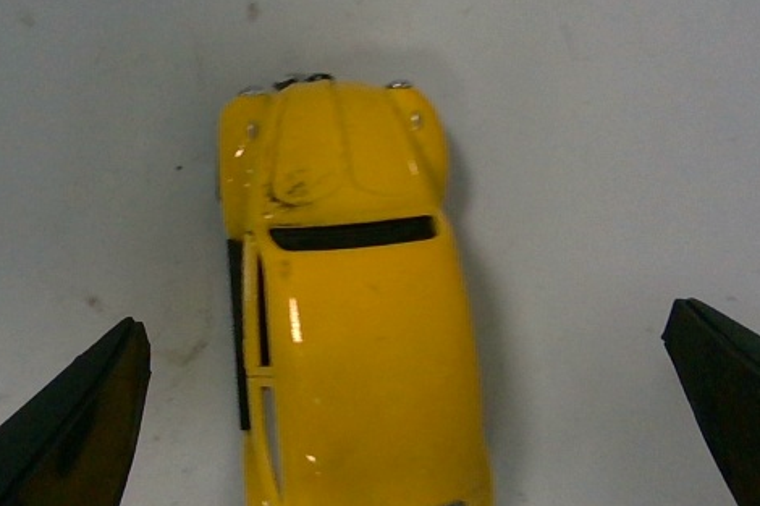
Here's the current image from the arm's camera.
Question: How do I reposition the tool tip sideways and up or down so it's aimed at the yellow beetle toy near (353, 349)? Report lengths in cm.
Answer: 0.4 cm left / 0.4 cm down

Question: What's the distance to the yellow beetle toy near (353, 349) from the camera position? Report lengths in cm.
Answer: 10.1 cm

